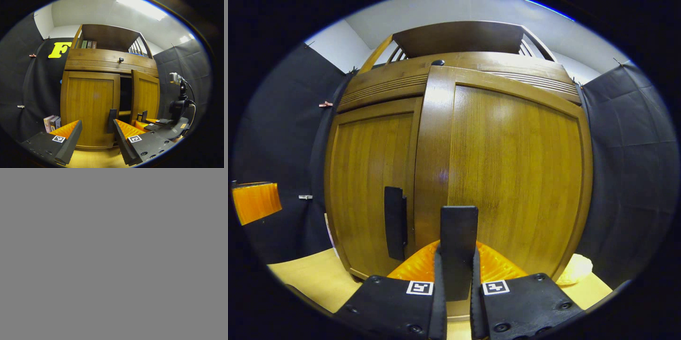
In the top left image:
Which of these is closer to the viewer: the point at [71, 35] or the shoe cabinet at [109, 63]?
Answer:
shoe cabinet at [109, 63]
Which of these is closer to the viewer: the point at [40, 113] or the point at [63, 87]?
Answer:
point at [63, 87]
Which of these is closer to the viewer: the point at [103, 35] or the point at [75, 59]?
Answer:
point at [75, 59]
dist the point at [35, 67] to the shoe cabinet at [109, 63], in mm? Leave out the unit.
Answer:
904
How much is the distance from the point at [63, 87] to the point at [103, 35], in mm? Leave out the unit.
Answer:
705
